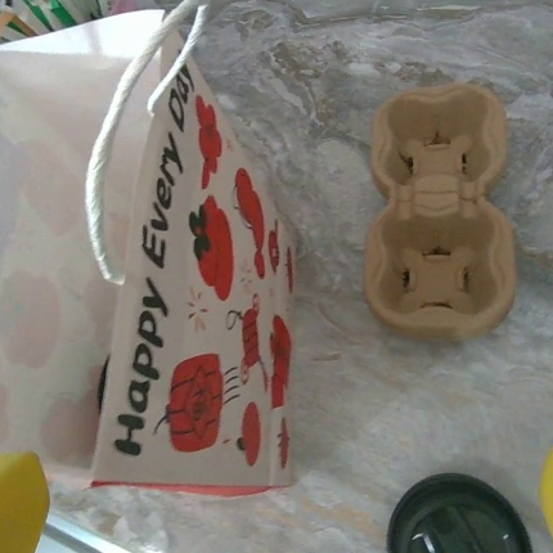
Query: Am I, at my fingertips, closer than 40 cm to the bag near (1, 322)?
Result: yes
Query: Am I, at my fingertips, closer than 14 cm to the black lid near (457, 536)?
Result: no
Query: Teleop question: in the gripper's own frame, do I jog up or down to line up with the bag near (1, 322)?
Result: down
